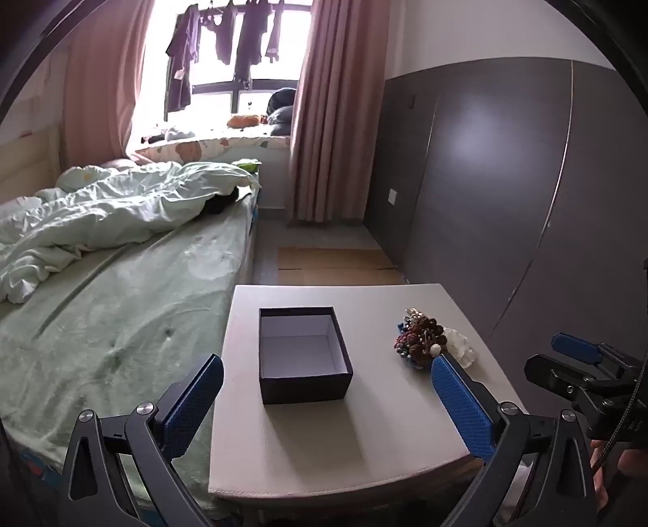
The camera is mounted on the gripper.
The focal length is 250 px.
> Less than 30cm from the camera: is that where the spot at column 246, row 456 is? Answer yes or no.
Yes
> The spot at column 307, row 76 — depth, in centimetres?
116cm
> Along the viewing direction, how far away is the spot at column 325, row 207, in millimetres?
1717mm
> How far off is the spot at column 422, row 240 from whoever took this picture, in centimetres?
115cm
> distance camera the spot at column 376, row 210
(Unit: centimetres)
168cm
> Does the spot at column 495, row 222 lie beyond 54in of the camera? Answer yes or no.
No
